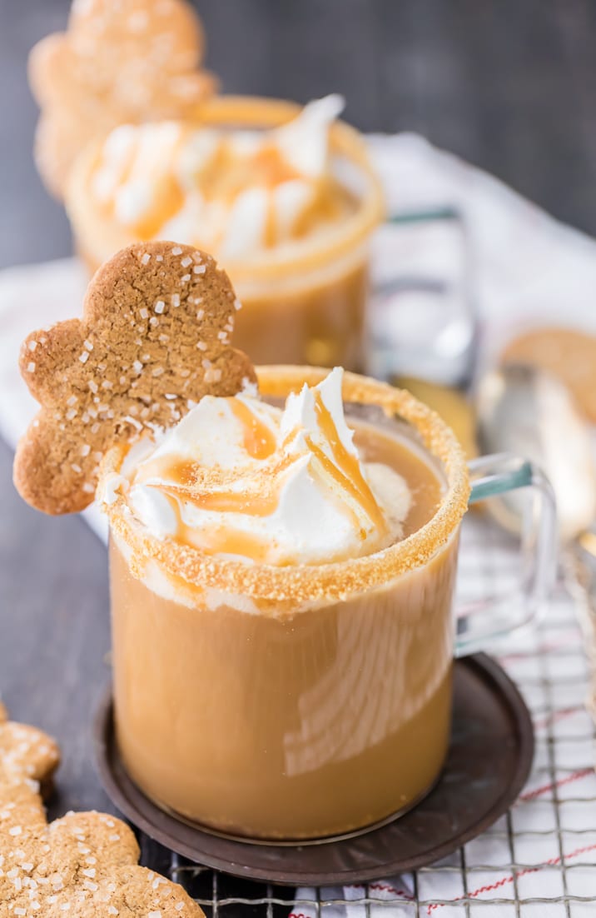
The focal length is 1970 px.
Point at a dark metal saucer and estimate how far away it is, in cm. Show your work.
Location: (388, 845)
Opposite edges: (153, 837), (531, 764)
Apparent size = √((531 − 153)² + (837 − 764)²) = 385 px
Real size ≈ 9.2 cm
Distance = focal length × real size / apparent size = 1970 × 9.2 / 385 = 47.1 cm
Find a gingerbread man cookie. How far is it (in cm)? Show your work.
Location: (126, 367)
Opposite edges: (19, 492), (214, 261)
Apparent size = √((214 − 19)² + (492 − 261)²) = 302 px
Real size ≈ 6.8 cm
Distance = focal length × real size / apparent size = 1970 × 6.8 / 302 = 44.4 cm
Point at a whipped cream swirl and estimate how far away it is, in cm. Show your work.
Location: (265, 482)
Opposite edges: (108, 479), (408, 493)
Apparent size = √((408 − 108)² + (493 − 479)²) = 300 px
Real size ≈ 6.7 cm
Distance = focal length × real size / apparent size = 1970 × 6.7 / 300 = 44.0 cm
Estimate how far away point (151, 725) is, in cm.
46.2
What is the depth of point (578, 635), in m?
0.542
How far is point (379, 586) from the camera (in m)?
0.430
